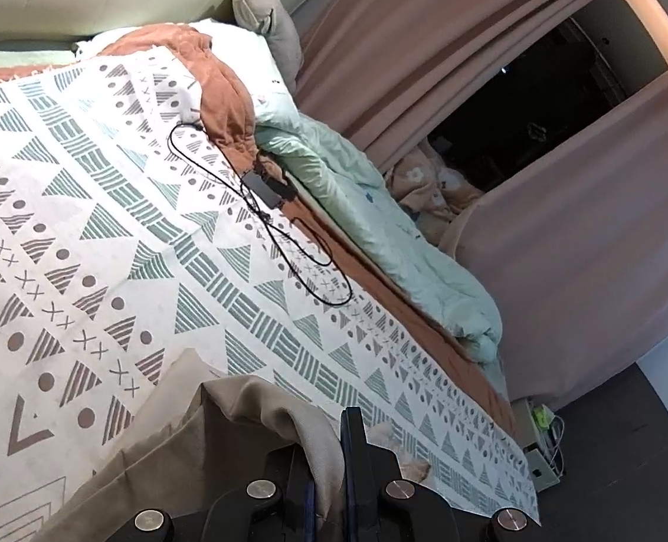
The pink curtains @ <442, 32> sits 123 cm from the camera.
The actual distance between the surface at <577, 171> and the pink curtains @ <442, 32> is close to 82 cm.
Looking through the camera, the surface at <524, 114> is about 164 cm away.
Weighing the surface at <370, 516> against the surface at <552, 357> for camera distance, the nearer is the surface at <370, 516>.
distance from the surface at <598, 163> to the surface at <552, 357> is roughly 101 cm
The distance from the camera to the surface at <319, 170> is 101 cm.
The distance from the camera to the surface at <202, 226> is 51 cm.
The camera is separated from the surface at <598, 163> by 127 cm.
